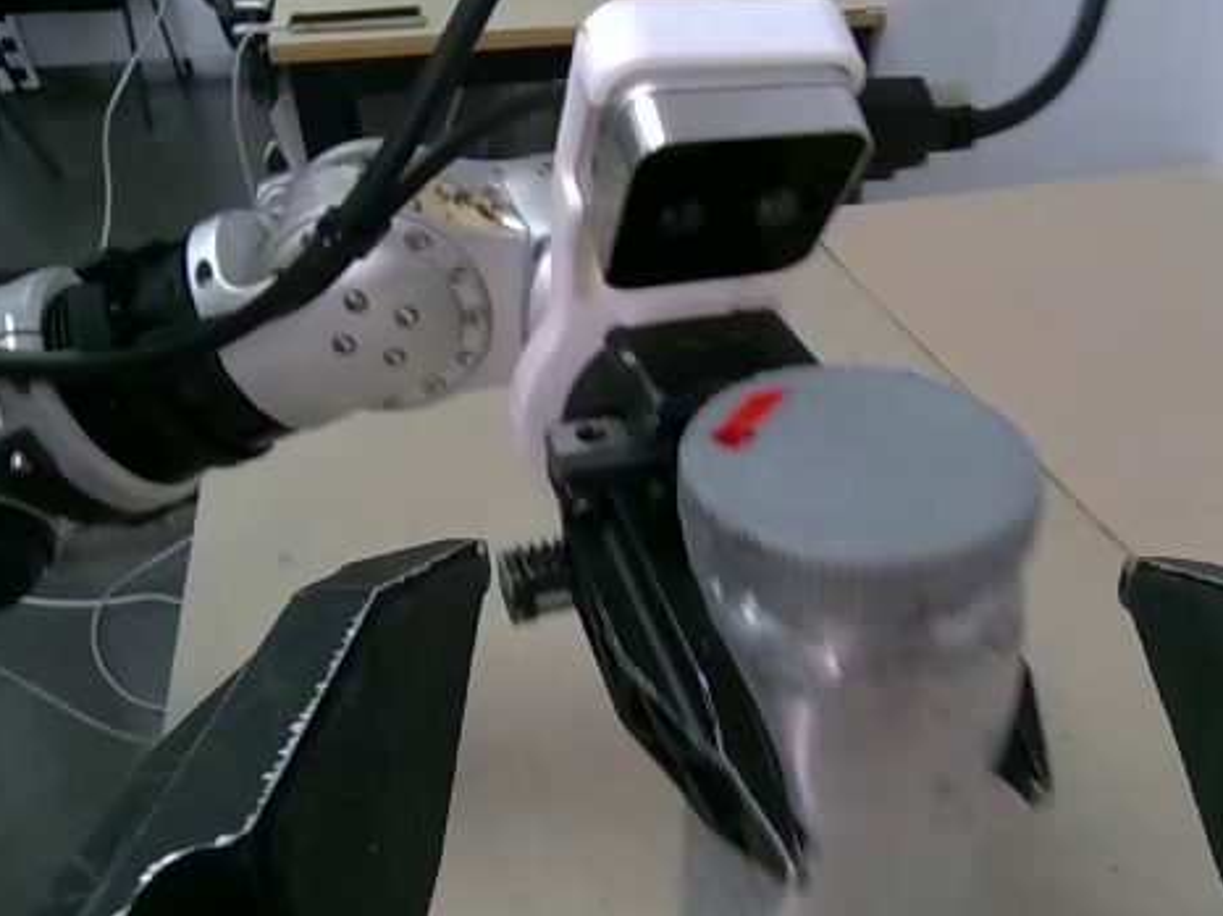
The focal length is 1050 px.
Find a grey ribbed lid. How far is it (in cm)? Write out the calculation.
Position in the image: (849, 492)
Edge pixels: (681, 493), (1040, 493)
Apparent size = 1040 - 681 = 359 px
True size ≈ 4.5 cm
Depth = focal length · true size / apparent size = 1050 · 4.5 / 359 = 13.2 cm
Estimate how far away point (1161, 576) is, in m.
0.097
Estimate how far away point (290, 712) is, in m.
0.065
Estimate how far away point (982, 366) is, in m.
0.585
